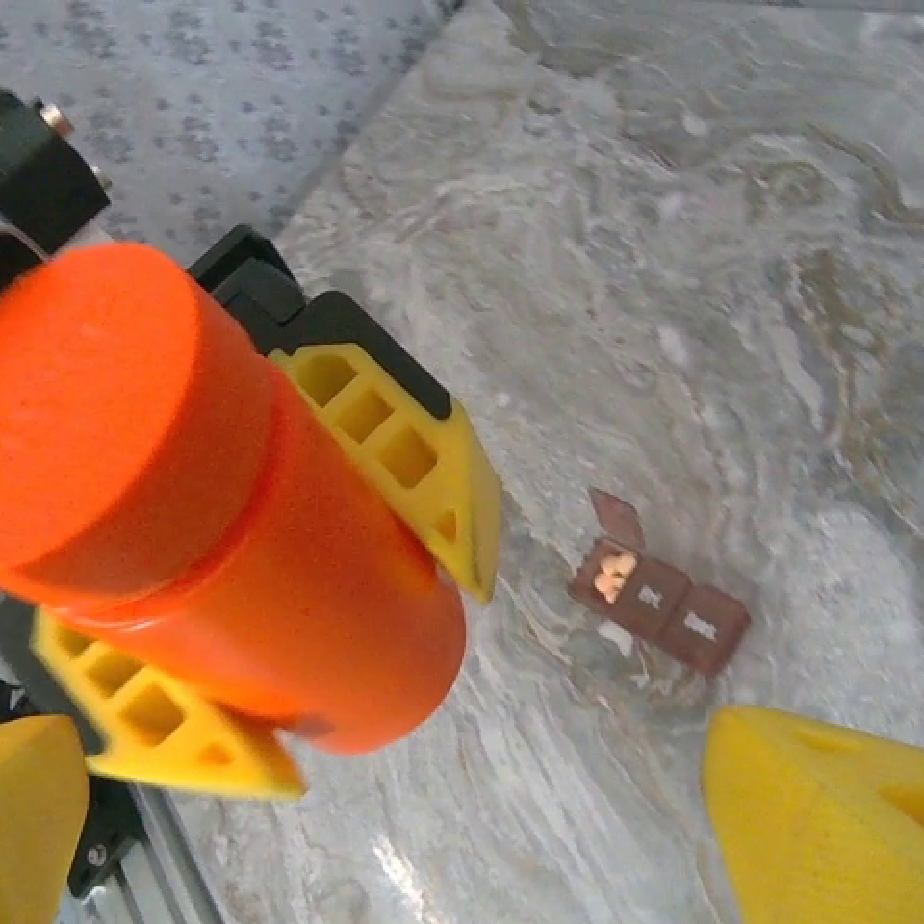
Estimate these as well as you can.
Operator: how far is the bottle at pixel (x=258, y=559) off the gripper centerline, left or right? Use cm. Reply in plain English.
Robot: Roughly 1.8 centimeters to the left.
